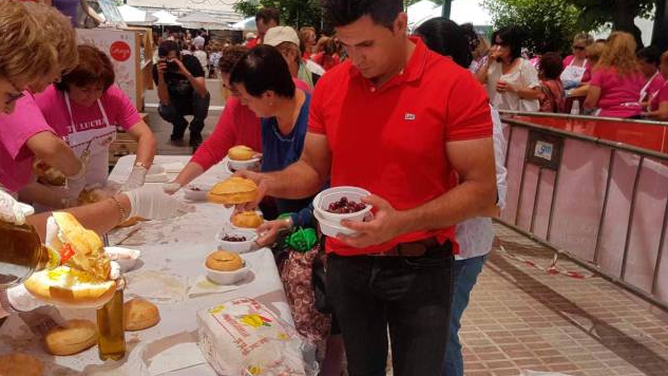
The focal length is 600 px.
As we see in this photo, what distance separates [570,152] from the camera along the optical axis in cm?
462

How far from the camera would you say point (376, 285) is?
2.20 m

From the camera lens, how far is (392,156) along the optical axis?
2.09 metres

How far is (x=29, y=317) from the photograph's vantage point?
193cm

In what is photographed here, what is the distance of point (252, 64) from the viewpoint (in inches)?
125

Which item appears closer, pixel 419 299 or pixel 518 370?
pixel 419 299

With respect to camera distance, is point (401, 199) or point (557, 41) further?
point (557, 41)

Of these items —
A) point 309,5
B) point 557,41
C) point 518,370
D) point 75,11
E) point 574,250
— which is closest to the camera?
point 518,370

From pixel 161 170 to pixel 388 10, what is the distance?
264cm

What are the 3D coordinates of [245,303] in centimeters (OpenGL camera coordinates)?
(-30, -39, -200)

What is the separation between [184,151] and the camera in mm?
9773

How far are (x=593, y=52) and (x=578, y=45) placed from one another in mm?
780

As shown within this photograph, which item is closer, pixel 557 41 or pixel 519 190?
pixel 519 190

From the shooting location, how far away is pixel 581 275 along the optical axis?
5334 mm

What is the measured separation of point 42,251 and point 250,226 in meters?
1.83

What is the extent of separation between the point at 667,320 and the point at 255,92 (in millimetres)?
2902

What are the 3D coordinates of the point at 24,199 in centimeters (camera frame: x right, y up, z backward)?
(-147, -5, -283)

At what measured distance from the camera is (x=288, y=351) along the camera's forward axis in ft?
6.04

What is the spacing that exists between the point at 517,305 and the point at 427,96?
3.19 metres

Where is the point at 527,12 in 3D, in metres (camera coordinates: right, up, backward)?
(5.72, 5.21, -17.68)

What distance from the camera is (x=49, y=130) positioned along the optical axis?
2.55 m

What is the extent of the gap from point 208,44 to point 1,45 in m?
35.4

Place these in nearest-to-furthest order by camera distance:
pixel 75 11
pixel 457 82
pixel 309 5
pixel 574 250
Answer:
pixel 457 82 < pixel 574 250 < pixel 75 11 < pixel 309 5
